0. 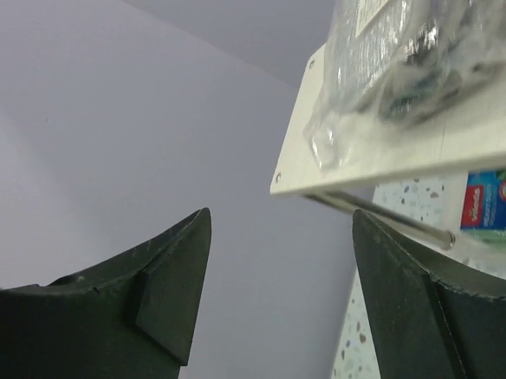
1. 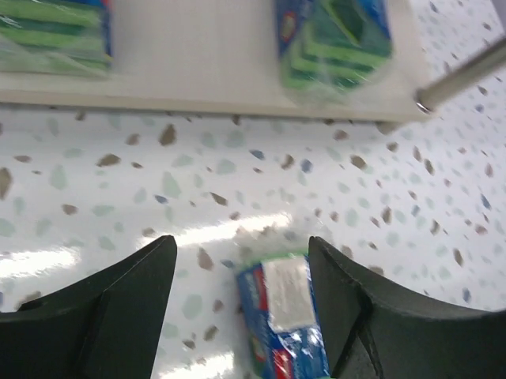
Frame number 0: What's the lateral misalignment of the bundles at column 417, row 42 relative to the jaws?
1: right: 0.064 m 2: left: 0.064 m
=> 1
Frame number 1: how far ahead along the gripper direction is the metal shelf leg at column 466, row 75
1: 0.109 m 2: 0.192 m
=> 2
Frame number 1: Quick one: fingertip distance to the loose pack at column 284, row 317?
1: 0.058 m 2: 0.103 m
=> 2
